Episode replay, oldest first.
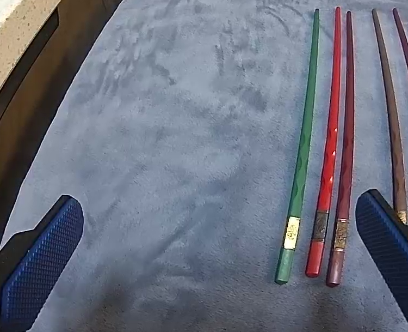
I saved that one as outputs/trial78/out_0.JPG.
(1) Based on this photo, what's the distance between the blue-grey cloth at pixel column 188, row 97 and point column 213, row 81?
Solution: 0.9 inches
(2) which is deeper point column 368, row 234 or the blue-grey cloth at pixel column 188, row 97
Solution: the blue-grey cloth at pixel column 188, row 97
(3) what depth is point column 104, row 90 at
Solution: 10.7 inches
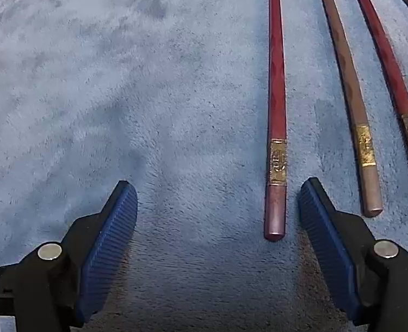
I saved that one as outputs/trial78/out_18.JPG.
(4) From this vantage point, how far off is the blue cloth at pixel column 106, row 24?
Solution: 6.9 inches
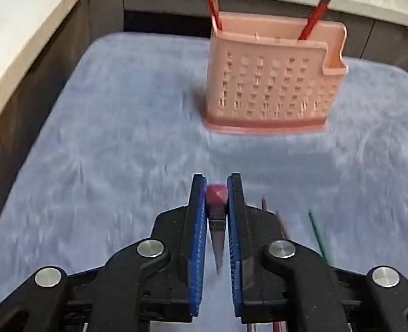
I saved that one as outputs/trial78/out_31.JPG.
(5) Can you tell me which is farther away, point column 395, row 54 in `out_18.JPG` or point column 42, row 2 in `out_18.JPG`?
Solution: point column 42, row 2 in `out_18.JPG`
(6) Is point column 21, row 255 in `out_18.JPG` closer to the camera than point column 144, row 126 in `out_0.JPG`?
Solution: yes
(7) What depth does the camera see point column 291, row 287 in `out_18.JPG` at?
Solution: 4.5 inches
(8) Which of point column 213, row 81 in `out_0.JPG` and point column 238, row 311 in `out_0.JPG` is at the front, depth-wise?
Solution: point column 238, row 311 in `out_0.JPG`
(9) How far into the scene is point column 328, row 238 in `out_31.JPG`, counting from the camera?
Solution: 14.2 inches
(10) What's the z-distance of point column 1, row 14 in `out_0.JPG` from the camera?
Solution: 9.4 inches
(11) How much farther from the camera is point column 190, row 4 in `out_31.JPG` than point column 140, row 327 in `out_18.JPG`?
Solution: 26.4 inches
